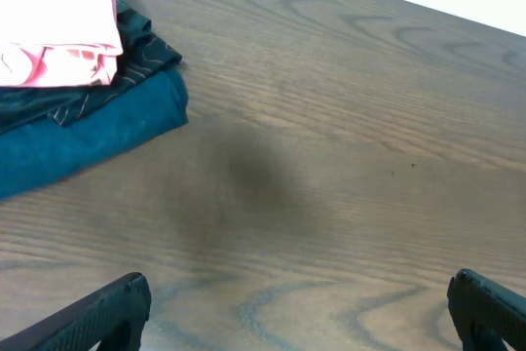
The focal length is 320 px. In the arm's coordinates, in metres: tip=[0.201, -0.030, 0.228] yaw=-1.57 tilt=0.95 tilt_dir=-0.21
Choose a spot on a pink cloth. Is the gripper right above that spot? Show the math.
Pink cloth: at (55, 48)
Spot straight below the gripper: (228, 317)
Gap right in the image ≈ -0.166 m
Gap up in the image ≈ 0.187 m
Image right, in the arm's axes = (cos(yaw), sin(yaw)) = (cos(-1.57), sin(-1.57)) = (0.001, -1.000)
Image up, in the arm's axes = (-sin(yaw), cos(yaw)) = (1.000, 0.001)
Move = gap right × image right + gap up × image up = -0.166 × (0.001, -1.000) + 0.187 × (1.000, 0.001) = (0.187, 0.166) m
Goal = tip + move = (0.201, -0.030) + (0.187, 0.166) = (0.388, 0.136) m
Distance to move = √(0.187² + 0.166²) = 0.250 m
Lined up (within 0.02 m)? 0.250 ≥ 0.02, so no
